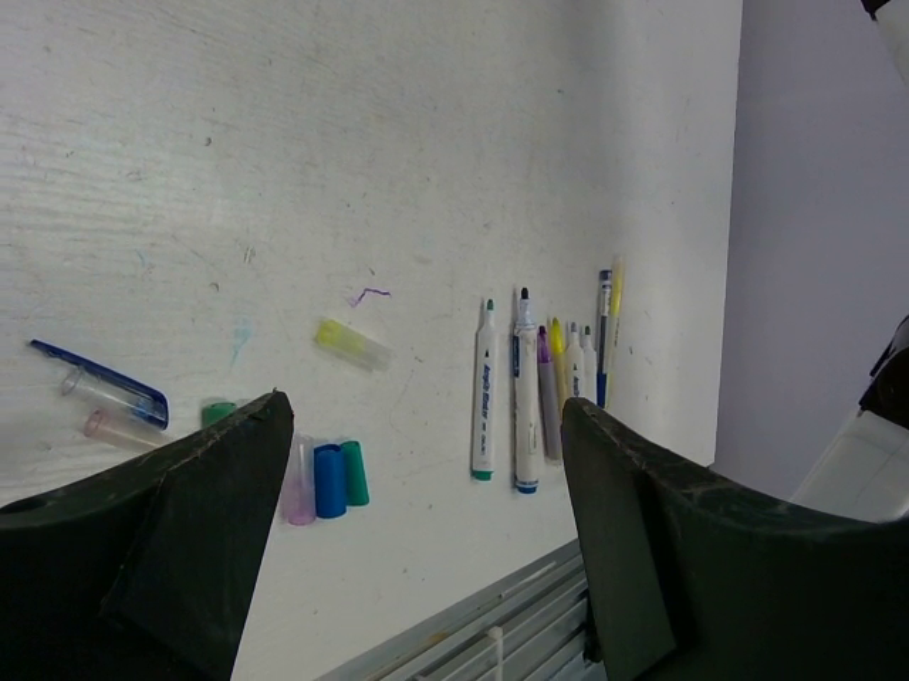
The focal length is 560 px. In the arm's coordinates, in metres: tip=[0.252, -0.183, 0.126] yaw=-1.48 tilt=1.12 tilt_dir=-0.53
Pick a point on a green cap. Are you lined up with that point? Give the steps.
Green cap: at (358, 493)
Spot straight below the gripper: (216, 376)
Error right in the picture ~ 0.065 m
Error up in the picture ~ -0.061 m
Picture right, in the arm's axes = (cos(yaw), sin(yaw)) = (cos(-1.48), sin(-1.48)) = (0.091, -0.996)
Picture up, in the arm's axes = (-sin(yaw), cos(yaw)) = (0.996, 0.091)
Move = error right * picture right + error up * picture up = 0.065 * (0.091, -0.996) + (-0.061) * (0.996, 0.091) = (-0.055, -0.070) m
New position = tip + move = (0.252, -0.183) + (-0.055, -0.070) = (0.197, -0.253) m
Distance to move = sqrt((-0.055)**2 + (-0.070)**2) = 0.089 m
Lined up (within 0.02 m)? 0.089 >= 0.02, so no
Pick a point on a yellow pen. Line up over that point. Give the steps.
Yellow pen: at (554, 327)
Spot straight below the gripper: (216, 376)
Error right in the picture ~ 0.244 m
Error up in the picture ~ 0.015 m
Picture right, in the arm's axes = (cos(yaw), sin(yaw)) = (cos(-1.48), sin(-1.48)) = (0.091, -0.996)
Picture up, in the arm's axes = (-sin(yaw), cos(yaw)) = (0.996, 0.091)
Move = error right * picture right + error up * picture up = 0.244 * (0.091, -0.996) + 0.015 * (0.996, 0.091) = (0.037, -0.242) m
New position = tip + move = (0.252, -0.183) + (0.037, -0.242) = (0.289, -0.425) m
Distance to move = sqrt(0.037**2 + (-0.242)**2) = 0.245 m
Lined up before moving (within 0.02 m)? 0.245 >= 0.02, so no
